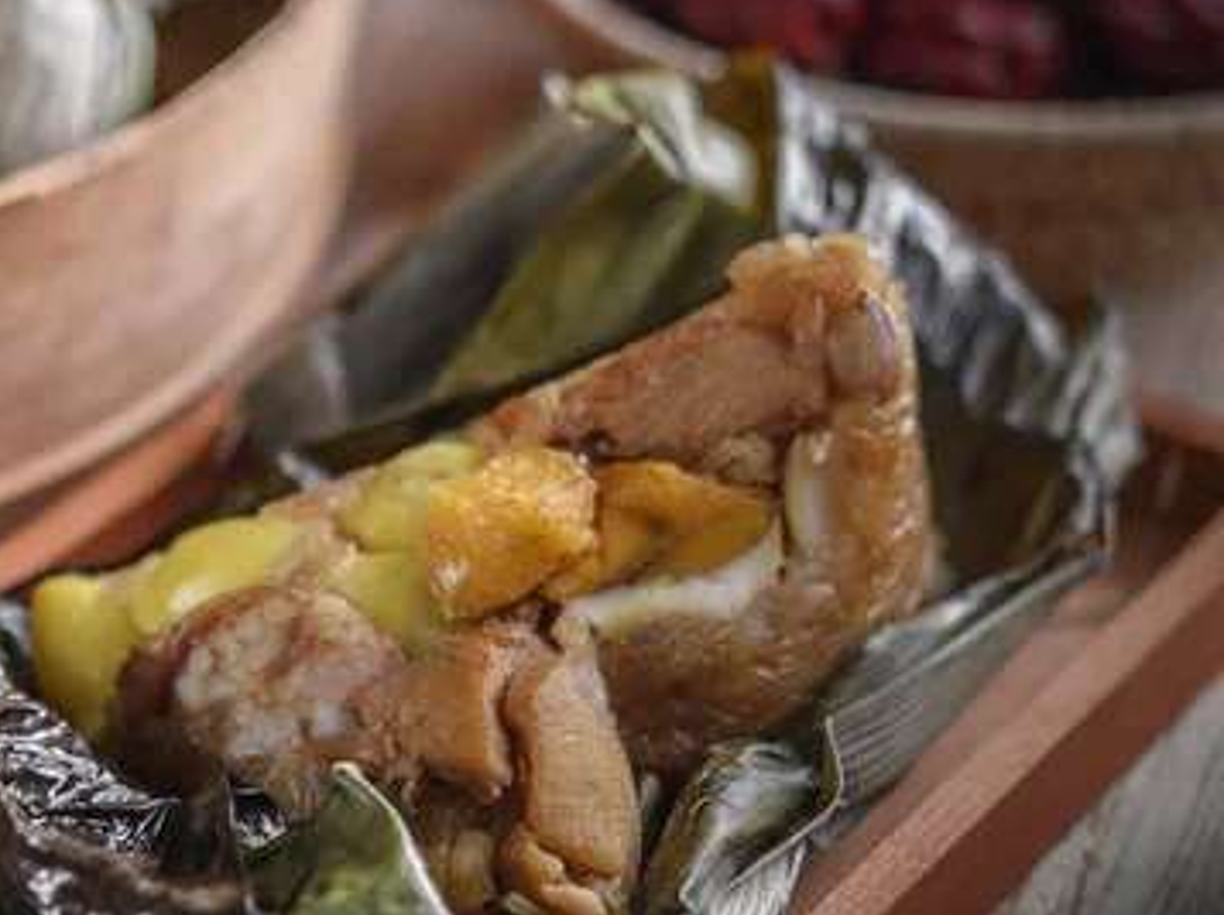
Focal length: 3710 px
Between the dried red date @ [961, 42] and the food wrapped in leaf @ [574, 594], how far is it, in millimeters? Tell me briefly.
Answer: About 176 mm, straight-line.
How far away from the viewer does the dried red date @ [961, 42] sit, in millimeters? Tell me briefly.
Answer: About 534 mm.
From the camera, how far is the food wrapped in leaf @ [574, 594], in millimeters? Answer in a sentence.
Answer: It's 392 mm away.
